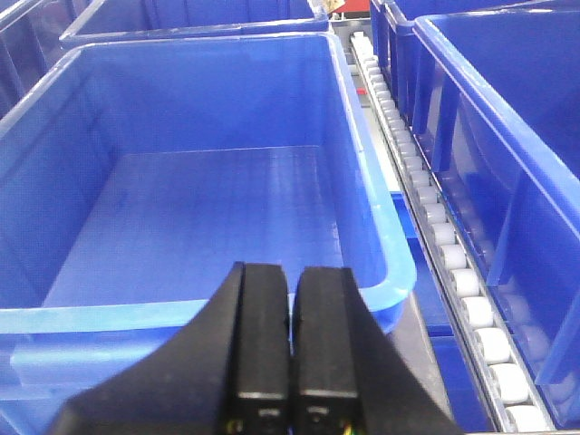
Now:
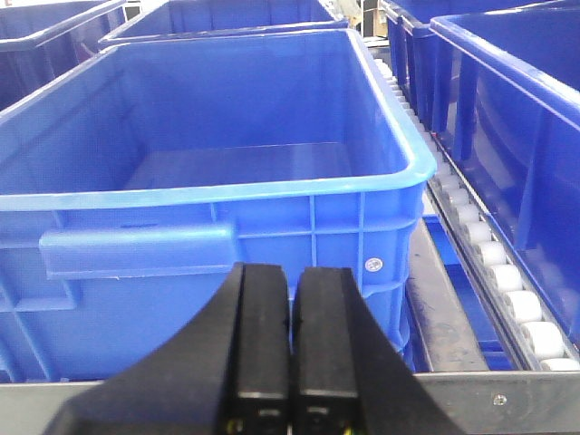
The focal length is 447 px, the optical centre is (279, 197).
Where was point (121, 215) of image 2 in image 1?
[95, 335]
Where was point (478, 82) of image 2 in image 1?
[460, 107]
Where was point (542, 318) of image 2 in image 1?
[510, 359]
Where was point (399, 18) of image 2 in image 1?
[382, 6]
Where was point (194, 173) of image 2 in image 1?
[170, 183]
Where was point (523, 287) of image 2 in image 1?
[493, 324]
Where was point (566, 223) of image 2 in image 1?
[539, 281]
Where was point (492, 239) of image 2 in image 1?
[467, 266]
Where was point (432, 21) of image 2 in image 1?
[416, 22]
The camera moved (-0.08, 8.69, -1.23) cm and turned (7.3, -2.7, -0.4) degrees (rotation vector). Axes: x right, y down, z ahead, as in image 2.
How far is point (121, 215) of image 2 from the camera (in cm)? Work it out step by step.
Same point in image 1: (95, 335)
Lens distortion: small
With the camera's turn undone = (95, 335) rotated by (-7.3, 2.7, 0.4) degrees = (110, 396)
Shift in y = 396 - 215 = 181 px
Pixels from centre = 396 - 197 = 199 px
Depth = (focal length * move down - pixels from centre * move ahead) / shift = (447 * 8.69 - 199 * (-1.23)) / 181 = (3884.43 - (-244.77)) / 181 = 4129.2 / 181 = 22.8 cm
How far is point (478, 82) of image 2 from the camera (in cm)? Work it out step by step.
Same point in image 1: (460, 107)
Lens distortion: small
With the camera's turn undone = (460, 107) rotated by (-7.3, 2.7, 0.4) degrees = (482, 165)
Shift in y = 165 - 82 = 83 px
Pixels from centre = 165 - 197 = -32 px
Depth = (focal length * move down - pixels from centre * move ahead) / shift = (447 * 8.69 - (-32) * (-1.23)) / 83 = (3884.43 - 39.36) / 83 = 3845.07 / 83 = 46.3 cm
